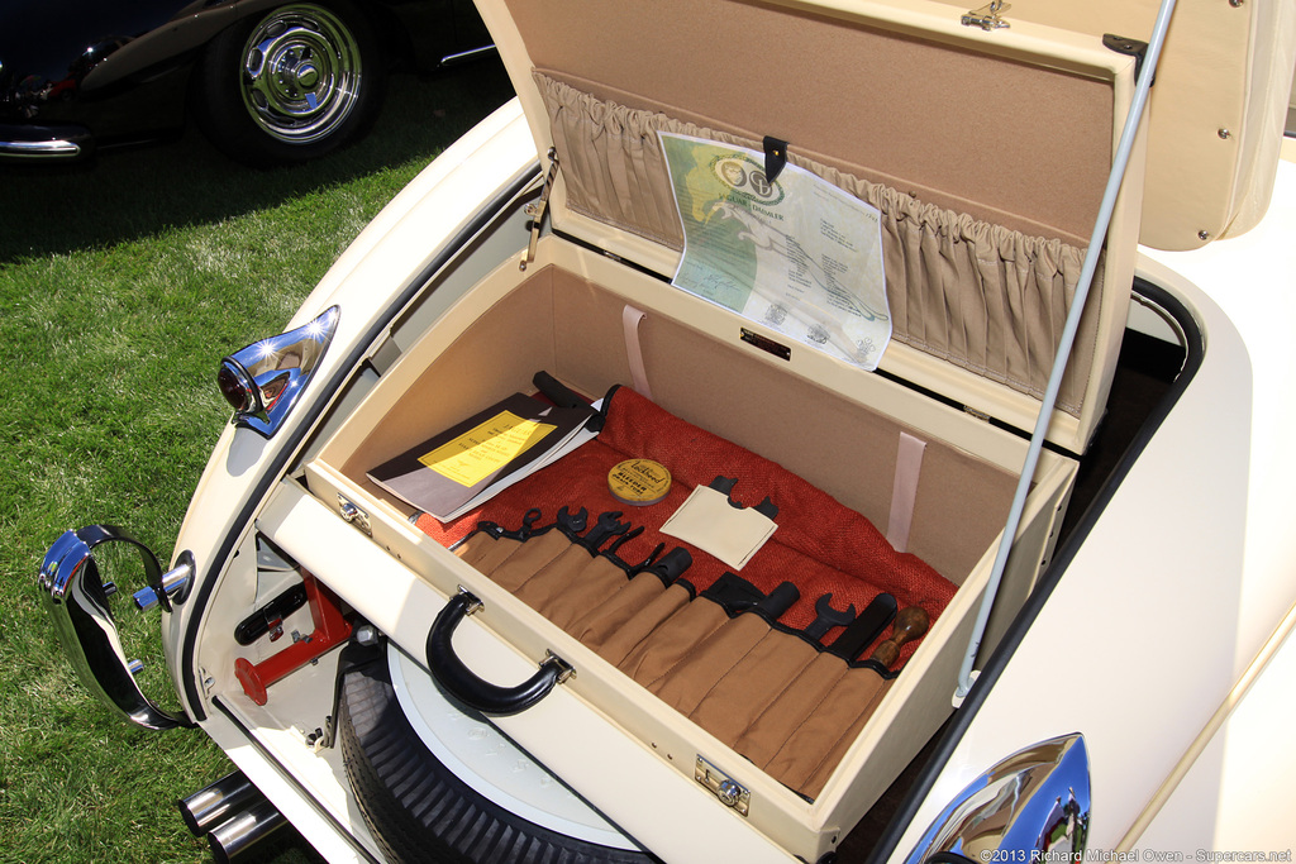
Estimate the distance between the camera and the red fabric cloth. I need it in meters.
1.7
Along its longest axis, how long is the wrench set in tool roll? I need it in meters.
0.6
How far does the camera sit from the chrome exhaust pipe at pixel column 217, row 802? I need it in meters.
1.5
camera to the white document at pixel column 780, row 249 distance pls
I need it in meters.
1.4
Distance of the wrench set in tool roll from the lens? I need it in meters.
1.5
